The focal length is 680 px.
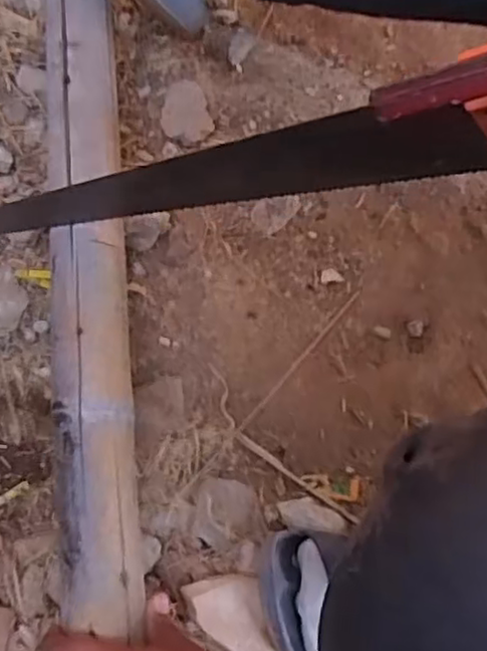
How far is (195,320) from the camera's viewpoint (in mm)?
636

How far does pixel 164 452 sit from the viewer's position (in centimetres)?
58.0

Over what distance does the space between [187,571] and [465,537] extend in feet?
1.342

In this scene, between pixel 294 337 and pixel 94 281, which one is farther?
pixel 294 337

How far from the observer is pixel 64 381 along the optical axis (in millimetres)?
485

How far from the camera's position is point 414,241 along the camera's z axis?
0.681 metres

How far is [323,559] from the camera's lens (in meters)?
0.535

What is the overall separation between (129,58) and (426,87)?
42.3 centimetres

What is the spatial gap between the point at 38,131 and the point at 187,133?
5.84 inches

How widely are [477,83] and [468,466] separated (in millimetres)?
193

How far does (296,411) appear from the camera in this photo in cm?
62.5

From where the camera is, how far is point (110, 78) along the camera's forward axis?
0.574 m

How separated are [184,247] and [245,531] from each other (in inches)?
10.45

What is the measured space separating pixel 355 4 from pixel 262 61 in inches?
7.69

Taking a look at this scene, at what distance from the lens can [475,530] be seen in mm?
193

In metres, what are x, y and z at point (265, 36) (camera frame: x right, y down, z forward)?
(0.022, -0.302, 0.711)

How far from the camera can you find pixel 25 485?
1.953 feet

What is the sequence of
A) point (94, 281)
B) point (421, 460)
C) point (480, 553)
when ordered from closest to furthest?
point (480, 553), point (421, 460), point (94, 281)

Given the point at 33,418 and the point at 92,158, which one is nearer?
the point at 92,158

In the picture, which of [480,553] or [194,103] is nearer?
[480,553]

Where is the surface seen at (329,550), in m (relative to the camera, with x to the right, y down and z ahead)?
(0.065, 0.173, 0.541)

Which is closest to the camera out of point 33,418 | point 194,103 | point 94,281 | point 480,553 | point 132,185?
point 480,553

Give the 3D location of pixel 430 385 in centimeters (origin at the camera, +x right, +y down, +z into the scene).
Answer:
(16.6, 5.3, 63.7)
